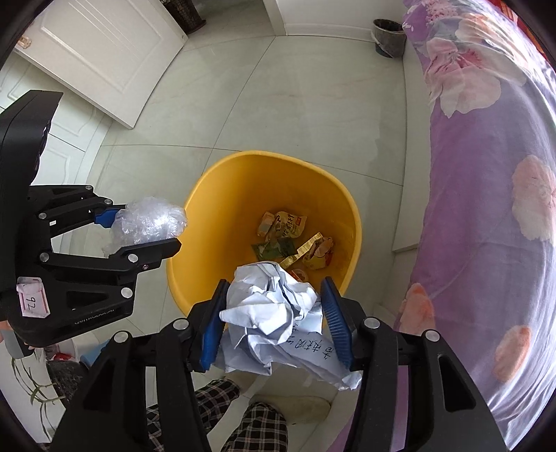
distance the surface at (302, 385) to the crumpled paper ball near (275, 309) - 0.617 m
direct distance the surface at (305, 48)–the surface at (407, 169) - 0.756 m
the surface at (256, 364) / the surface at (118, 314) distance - 0.076 m
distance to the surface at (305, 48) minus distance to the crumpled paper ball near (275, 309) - 0.652 m
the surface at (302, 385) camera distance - 0.517 m
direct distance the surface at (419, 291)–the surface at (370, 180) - 0.483 m
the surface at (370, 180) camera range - 0.582 m
